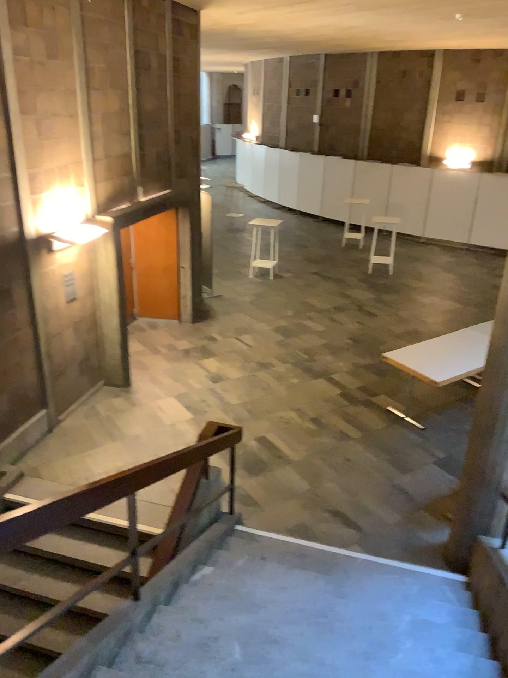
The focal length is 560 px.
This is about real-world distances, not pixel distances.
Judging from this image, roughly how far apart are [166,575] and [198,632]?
0.66 meters

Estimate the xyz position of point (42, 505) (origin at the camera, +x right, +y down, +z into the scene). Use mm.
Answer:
(-784, 648, 2082)

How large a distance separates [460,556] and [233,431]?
6.95 feet

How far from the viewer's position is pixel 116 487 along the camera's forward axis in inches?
102

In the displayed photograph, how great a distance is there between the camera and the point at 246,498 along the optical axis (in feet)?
16.4

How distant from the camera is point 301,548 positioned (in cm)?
448

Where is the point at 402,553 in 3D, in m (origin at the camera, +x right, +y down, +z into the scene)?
(1.29, 1.91, 4.83)

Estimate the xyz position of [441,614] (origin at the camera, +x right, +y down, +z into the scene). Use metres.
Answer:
(1.22, 1.82, 3.61)

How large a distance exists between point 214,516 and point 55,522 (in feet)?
8.71

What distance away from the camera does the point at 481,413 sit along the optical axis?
13.9 ft

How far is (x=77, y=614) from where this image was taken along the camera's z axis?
2.81 metres

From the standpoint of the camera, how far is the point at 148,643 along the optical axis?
2730 mm

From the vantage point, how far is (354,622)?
11.0ft

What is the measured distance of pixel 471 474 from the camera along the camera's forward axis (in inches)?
171

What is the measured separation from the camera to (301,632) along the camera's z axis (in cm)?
308
